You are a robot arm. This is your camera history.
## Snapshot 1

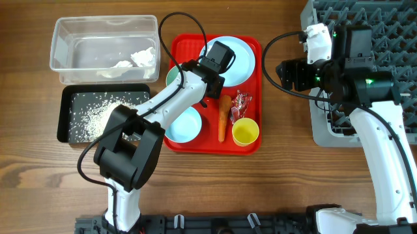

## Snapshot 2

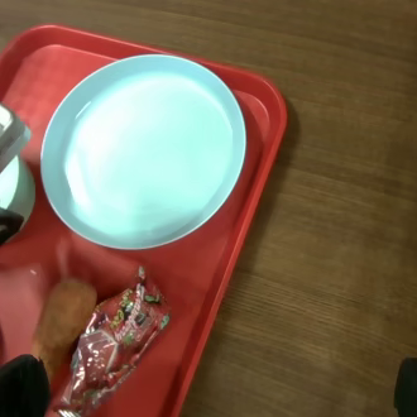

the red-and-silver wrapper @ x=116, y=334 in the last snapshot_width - 50 millimetres
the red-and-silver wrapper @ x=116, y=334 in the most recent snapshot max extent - 121 millimetres
